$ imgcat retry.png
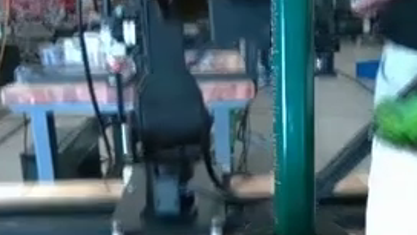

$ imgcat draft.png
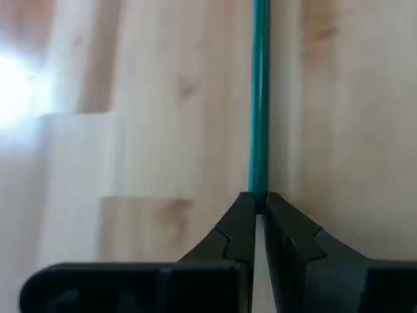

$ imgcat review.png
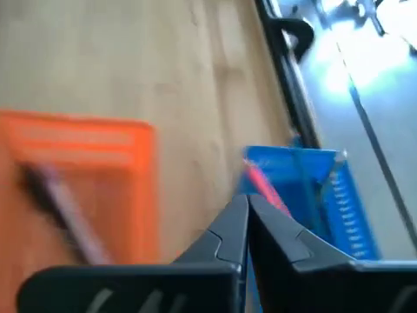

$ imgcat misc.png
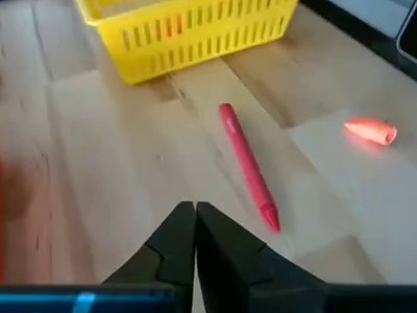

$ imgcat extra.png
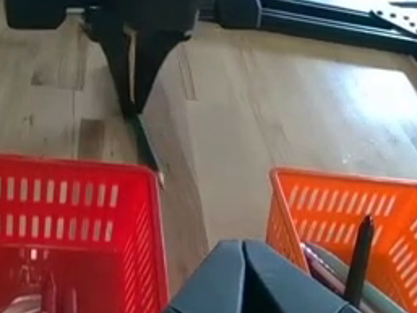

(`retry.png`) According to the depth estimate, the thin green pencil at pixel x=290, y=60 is 9 cm from the camera.
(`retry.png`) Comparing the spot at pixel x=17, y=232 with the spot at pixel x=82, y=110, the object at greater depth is the spot at pixel x=82, y=110.
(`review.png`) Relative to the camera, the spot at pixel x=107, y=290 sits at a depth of 4 cm.
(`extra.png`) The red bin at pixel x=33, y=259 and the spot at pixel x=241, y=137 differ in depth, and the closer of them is the red bin at pixel x=33, y=259.
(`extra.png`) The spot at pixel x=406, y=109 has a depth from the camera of 56 cm.
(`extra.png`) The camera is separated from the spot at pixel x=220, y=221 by 36 cm.
